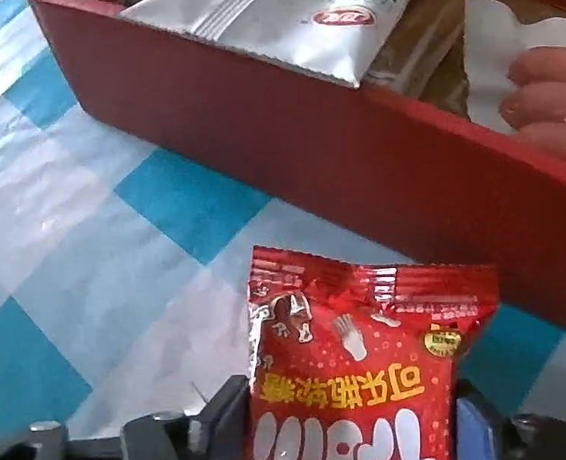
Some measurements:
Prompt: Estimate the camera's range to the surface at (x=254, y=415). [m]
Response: Roughly 0.129 m.

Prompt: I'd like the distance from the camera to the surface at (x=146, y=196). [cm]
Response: Roughly 21.1 cm.

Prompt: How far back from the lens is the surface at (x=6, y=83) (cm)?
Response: Roughly 26.1 cm.

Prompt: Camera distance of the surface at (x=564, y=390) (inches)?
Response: Roughly 6.1 in.

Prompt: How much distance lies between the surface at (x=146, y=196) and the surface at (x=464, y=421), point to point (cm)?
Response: Roughly 14.5 cm.

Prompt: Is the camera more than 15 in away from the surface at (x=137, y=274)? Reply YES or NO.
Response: NO.

